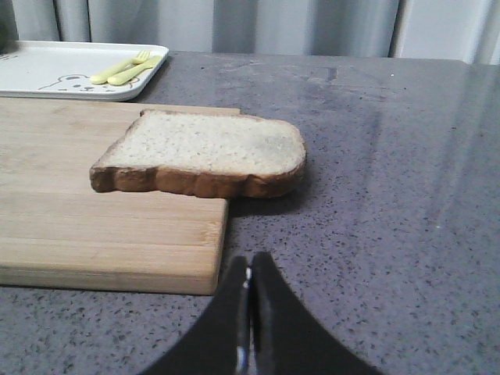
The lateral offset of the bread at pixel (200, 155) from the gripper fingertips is 3.6 centimeters to the left.
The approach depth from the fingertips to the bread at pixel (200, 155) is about 15.2 centimeters.
